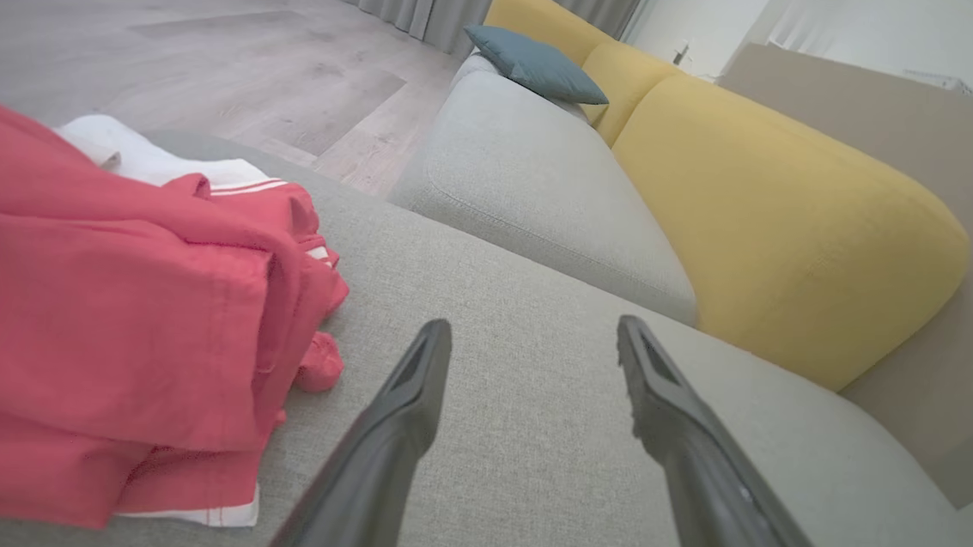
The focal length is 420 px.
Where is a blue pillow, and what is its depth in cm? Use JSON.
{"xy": [537, 65], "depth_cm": 155.4}
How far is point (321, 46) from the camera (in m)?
1.921
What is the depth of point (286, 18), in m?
2.019
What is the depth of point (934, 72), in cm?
114.3
